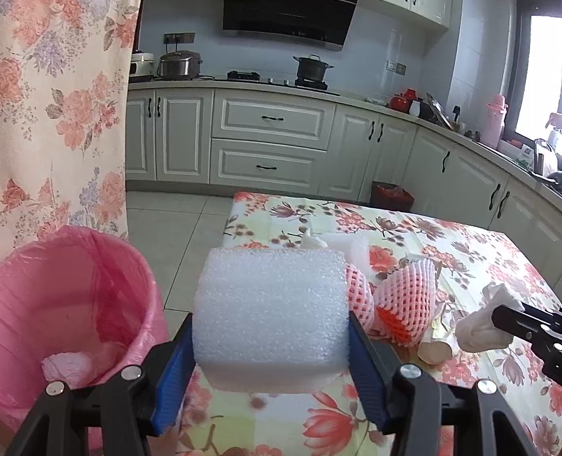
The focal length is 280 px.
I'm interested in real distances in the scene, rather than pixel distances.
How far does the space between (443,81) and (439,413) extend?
7.314ft

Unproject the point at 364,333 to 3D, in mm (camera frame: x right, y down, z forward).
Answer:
(31, 38, 94)

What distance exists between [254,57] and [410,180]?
56.73 inches

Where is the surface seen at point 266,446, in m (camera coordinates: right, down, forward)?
(-0.011, 0.184, 0.183)

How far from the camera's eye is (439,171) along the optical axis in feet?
4.565

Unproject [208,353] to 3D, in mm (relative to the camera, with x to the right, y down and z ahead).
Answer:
(-26, 44, 88)

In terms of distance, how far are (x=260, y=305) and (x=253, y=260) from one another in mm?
21

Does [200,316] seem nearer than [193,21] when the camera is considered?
Yes

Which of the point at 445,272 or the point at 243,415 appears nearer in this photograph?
the point at 243,415

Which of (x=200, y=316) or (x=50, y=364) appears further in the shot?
(x=50, y=364)

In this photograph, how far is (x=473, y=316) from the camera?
184mm

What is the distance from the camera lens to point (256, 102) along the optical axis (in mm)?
1548

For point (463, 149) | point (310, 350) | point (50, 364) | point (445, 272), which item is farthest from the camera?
point (463, 149)

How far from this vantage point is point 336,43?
172.3cm

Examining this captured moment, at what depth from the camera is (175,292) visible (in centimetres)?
109.8

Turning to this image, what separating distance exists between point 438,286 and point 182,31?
2314 mm

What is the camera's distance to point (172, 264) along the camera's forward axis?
1.244m

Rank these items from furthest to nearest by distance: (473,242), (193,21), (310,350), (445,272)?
(193,21), (473,242), (445,272), (310,350)

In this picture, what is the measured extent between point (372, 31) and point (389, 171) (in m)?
1.188

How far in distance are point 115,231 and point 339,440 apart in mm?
621

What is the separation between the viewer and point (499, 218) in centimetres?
91.1

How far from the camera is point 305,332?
0.094 m

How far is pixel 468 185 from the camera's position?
1136 mm
